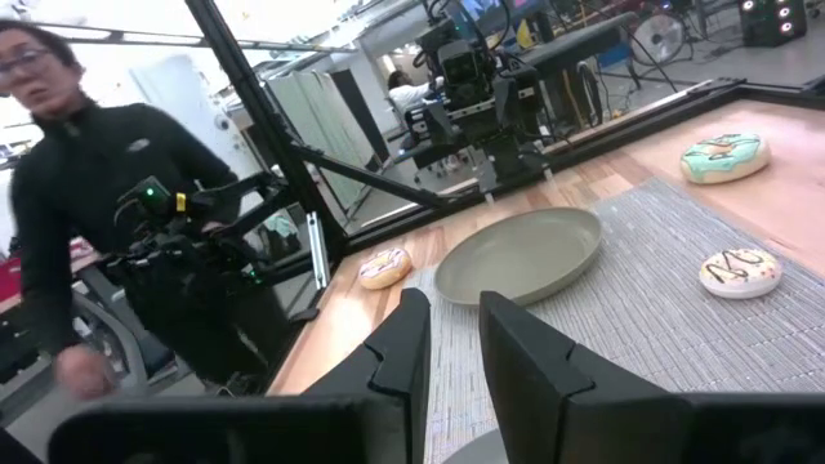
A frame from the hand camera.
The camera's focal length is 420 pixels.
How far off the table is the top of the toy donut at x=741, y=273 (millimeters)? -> roughly 25 mm
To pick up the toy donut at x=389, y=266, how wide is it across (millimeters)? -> roughly 82 mm
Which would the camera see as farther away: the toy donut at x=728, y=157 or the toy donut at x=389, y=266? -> the toy donut at x=389, y=266
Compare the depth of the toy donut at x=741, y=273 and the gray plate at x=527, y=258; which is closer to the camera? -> the toy donut
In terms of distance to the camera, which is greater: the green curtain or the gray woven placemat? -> the green curtain
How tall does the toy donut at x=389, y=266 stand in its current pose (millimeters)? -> roughly 28 mm
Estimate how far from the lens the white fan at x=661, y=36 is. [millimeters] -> roughly 4020 mm
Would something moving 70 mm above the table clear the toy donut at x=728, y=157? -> yes
